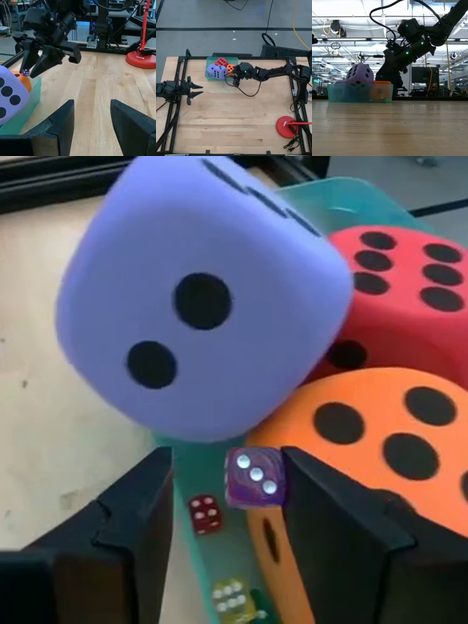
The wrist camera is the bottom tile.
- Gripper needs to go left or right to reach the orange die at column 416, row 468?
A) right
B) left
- A
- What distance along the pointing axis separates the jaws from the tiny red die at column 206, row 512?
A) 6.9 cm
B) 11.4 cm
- A
